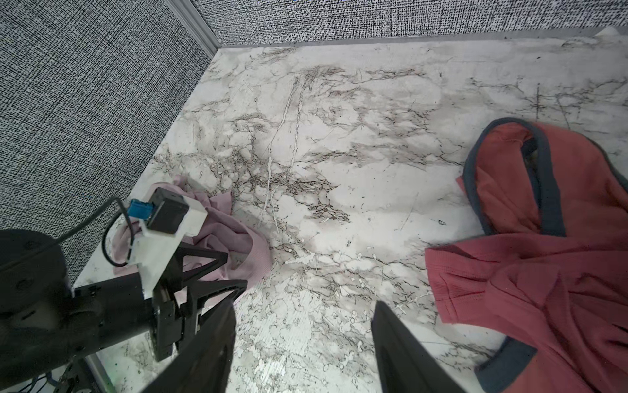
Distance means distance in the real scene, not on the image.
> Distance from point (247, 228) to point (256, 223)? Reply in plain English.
From point (256, 223) to point (247, 228) it is 2.7 centimetres.
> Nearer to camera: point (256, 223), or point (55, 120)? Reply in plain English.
Out of point (256, 223) and point (55, 120), closest to the camera is point (256, 223).
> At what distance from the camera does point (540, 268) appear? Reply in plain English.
Point (540, 268) lies at roughly 17.5 centimetres from the camera.
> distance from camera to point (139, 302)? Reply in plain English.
In this image, the depth of point (139, 302) is roughly 21.1 centimetres.
